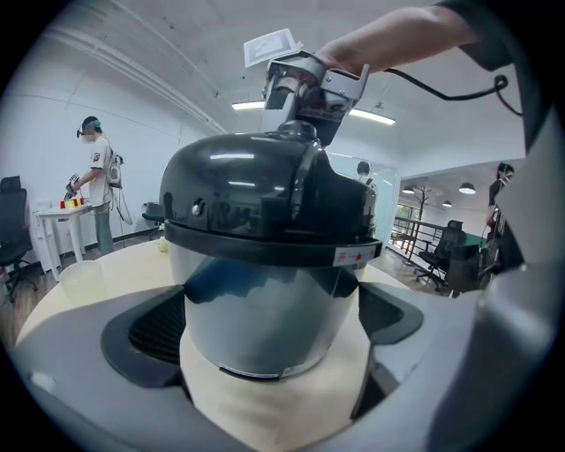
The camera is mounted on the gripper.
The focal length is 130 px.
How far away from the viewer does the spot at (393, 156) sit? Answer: About 9.9 ft
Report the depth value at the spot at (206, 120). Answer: About 8.5 ft
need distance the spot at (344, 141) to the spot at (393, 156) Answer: About 5.3 ft
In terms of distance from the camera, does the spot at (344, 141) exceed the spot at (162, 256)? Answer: Yes
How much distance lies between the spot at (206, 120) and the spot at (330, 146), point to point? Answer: About 11.2 ft
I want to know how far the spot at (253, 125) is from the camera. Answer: About 11.3 ft
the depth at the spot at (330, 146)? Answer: About 10.8 ft
